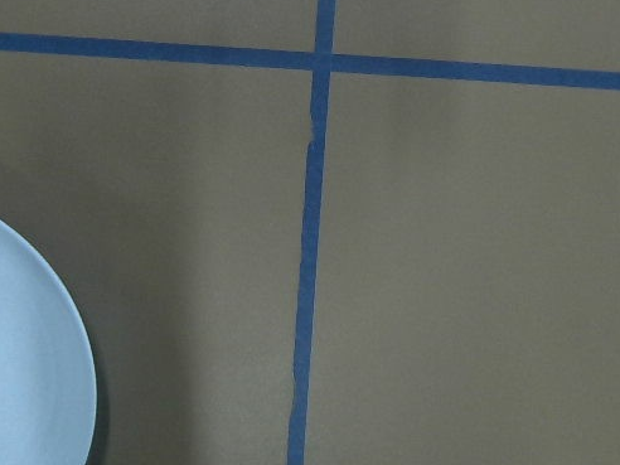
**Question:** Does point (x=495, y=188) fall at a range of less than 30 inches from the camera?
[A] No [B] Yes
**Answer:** B

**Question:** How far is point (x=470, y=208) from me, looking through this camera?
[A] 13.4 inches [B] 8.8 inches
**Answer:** A

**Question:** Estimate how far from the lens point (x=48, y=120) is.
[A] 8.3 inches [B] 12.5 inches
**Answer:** B

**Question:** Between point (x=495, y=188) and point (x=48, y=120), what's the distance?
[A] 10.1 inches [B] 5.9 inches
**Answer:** A

